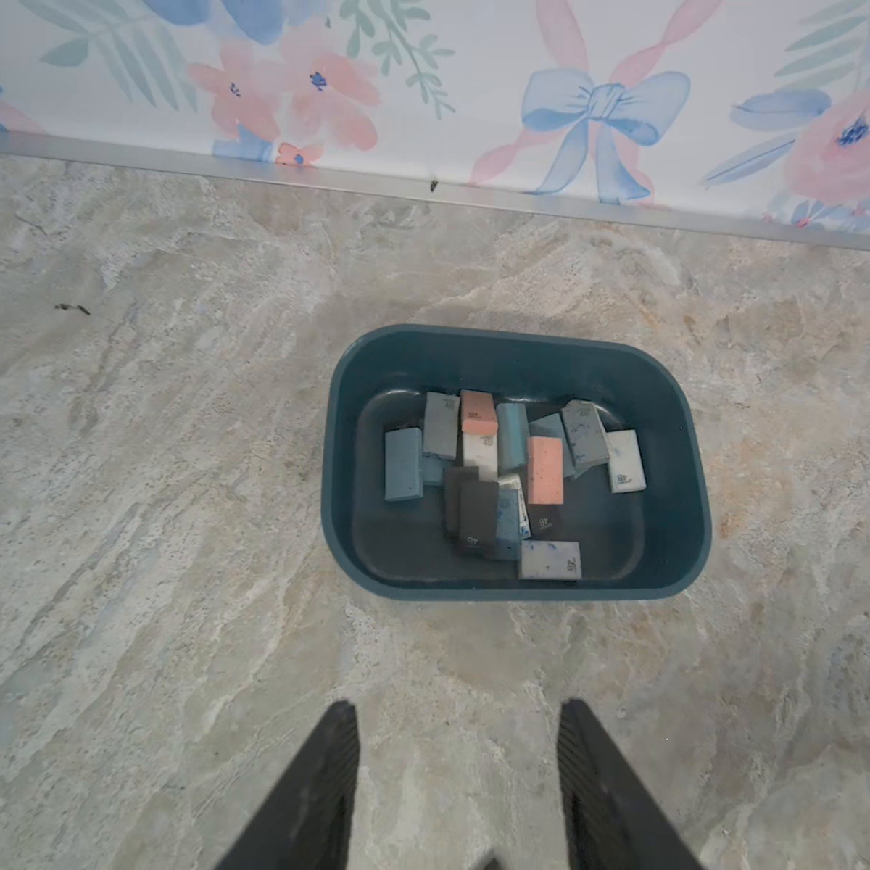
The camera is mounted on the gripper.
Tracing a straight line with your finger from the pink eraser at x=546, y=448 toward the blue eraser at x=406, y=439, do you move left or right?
Left.
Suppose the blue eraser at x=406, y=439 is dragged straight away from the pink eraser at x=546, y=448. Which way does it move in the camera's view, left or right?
Left.
